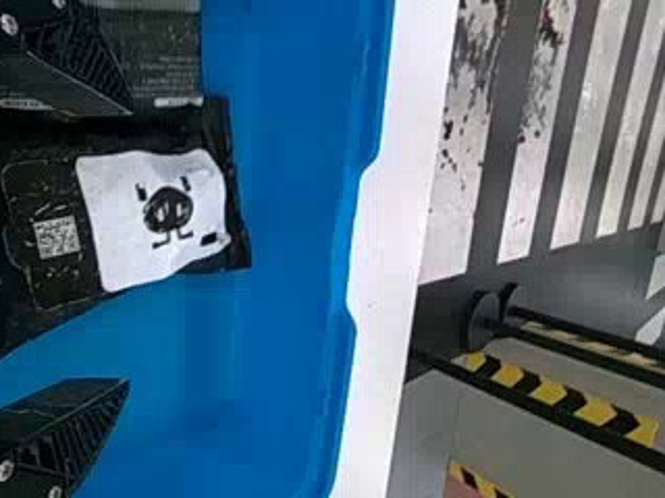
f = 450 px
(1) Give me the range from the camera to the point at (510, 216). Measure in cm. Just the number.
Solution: 240.2
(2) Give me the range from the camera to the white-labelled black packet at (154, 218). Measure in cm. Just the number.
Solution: 18.8
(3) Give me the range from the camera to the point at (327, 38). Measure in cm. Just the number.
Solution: 21.6
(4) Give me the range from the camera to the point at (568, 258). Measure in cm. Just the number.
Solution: 323.7
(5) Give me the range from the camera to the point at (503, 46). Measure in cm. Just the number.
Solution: 196.9
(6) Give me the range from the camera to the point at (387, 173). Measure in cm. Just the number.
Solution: 35.9
